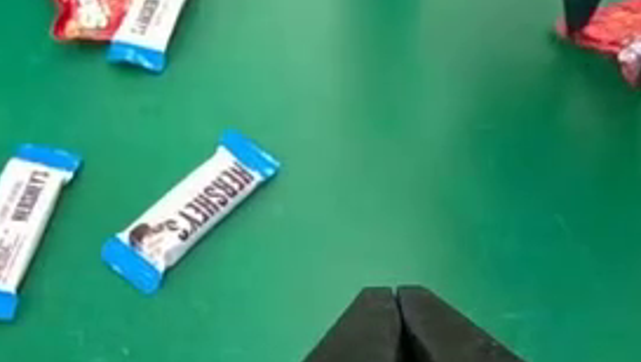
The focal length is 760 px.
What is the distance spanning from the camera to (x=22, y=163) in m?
0.380

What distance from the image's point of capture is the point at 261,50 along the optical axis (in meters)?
0.447

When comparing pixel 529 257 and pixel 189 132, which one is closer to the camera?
pixel 529 257

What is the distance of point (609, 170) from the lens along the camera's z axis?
402mm

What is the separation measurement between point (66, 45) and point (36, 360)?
7.73 inches

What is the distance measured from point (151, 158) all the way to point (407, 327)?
1.055 feet

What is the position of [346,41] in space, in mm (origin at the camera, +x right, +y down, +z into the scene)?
(15, -83, 455)

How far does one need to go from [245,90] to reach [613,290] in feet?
0.720

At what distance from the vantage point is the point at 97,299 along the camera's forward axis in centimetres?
34.4

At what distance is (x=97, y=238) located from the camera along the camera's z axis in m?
0.365

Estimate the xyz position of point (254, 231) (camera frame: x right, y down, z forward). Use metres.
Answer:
(-0.032, 0.025, 0.370)

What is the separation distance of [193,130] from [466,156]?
0.477 ft

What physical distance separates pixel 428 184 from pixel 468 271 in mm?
53

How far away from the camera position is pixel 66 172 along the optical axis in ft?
1.247

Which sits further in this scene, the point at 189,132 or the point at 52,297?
the point at 189,132

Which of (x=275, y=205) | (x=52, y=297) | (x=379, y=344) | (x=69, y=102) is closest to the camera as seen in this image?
(x=379, y=344)

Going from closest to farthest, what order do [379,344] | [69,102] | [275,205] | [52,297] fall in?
1. [379,344]
2. [52,297]
3. [275,205]
4. [69,102]

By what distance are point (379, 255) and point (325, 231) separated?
0.029m

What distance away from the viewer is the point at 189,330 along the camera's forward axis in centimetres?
33.7

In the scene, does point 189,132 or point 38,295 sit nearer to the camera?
point 38,295

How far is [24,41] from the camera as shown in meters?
0.445

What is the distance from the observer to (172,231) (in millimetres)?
359

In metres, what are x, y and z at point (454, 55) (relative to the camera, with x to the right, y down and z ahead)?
(0.079, -0.074, 0.451)
